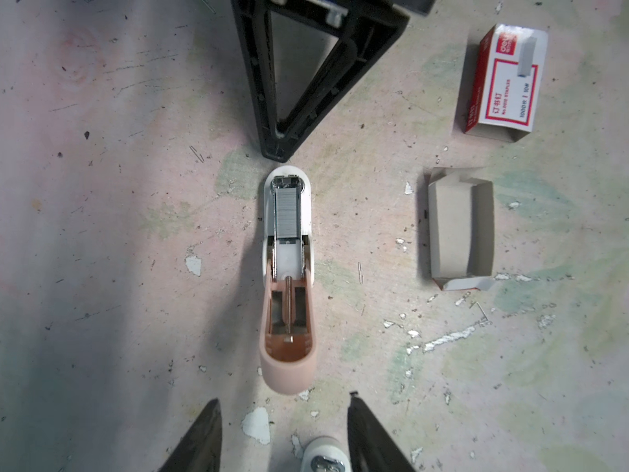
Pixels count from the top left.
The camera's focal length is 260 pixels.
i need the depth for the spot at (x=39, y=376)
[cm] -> 14.2 centimeters, roughly.
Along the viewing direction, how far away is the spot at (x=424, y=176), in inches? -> Somewhere near 6.8 inches.
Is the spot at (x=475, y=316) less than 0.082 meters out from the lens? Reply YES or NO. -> NO
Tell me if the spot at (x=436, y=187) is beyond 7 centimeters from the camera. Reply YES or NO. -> YES
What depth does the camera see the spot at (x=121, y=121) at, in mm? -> 158 millimeters.
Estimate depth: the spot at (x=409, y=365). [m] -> It's roughly 0.164 meters from the lens.
